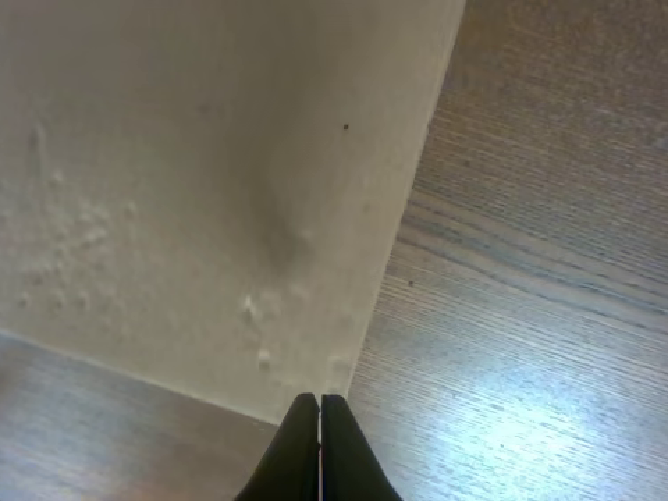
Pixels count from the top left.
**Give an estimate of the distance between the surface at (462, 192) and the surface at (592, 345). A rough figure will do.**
Approx. 11 cm.

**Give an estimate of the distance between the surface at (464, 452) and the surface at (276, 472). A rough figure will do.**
Approx. 25 cm.

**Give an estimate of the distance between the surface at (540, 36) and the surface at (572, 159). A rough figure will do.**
Approx. 6 cm.

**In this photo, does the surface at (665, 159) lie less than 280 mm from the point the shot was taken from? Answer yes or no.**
Yes.

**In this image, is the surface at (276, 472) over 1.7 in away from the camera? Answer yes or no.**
Yes.

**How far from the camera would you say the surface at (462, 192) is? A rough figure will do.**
Approx. 23 cm.

